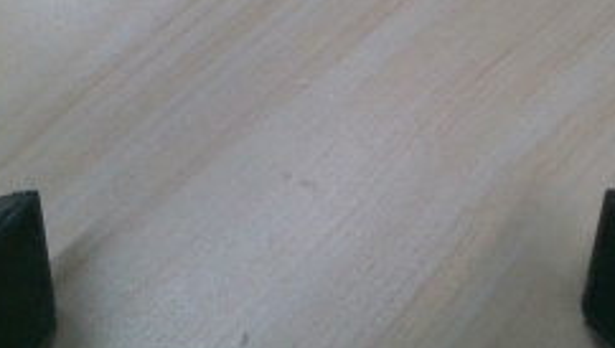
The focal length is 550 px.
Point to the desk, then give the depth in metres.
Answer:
[257, 62], 0.122 metres

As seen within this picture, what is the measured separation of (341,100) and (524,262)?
48 millimetres

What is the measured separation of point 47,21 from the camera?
12.3cm

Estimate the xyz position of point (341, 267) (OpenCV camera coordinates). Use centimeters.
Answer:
(0.6, 1.7, 10.3)

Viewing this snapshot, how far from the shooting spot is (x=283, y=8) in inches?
5.09

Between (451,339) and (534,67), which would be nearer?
(451,339)

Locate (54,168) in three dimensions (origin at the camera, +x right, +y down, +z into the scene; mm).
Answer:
(-51, -1, 107)

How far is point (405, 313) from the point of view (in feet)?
0.33

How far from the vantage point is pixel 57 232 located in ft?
0.33

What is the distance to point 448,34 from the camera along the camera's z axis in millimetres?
129

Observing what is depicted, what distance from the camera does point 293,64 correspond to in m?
0.12

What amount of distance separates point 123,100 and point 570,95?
97 millimetres

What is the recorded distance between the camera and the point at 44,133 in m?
0.11

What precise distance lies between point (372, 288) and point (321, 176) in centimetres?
2.4

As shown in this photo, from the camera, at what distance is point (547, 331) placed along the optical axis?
0.10m

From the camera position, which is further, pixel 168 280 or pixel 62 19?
pixel 62 19

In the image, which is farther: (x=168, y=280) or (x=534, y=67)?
(x=534, y=67)

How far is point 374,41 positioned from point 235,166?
0.04 meters
